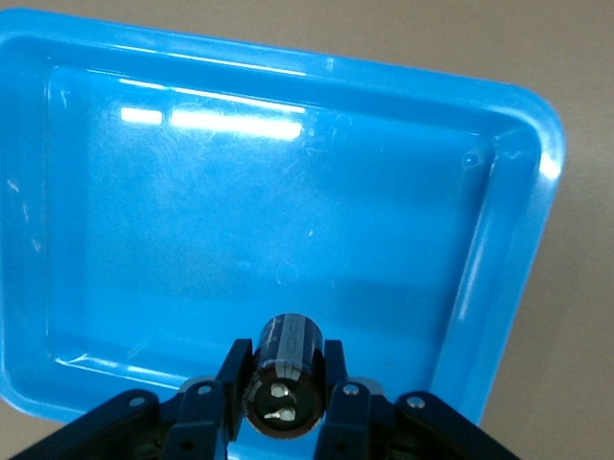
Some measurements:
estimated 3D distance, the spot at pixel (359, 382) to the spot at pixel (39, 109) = 25 centimetres
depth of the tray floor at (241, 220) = 24 centimetres
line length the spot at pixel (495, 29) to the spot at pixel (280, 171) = 15 centimetres
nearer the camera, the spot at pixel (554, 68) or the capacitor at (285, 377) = The capacitor at (285, 377)
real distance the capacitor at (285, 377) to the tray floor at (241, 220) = 14 centimetres
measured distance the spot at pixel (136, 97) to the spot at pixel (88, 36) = 4 centimetres
